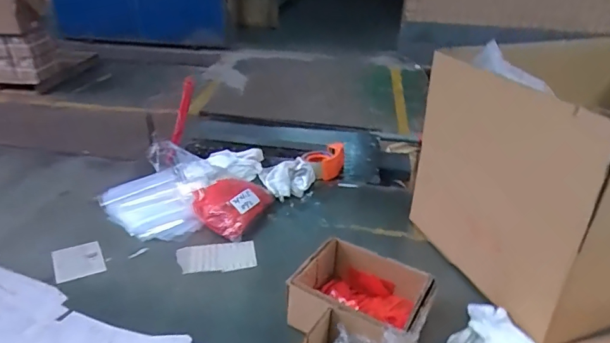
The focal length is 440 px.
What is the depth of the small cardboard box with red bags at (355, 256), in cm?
72.1
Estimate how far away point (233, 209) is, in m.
0.964
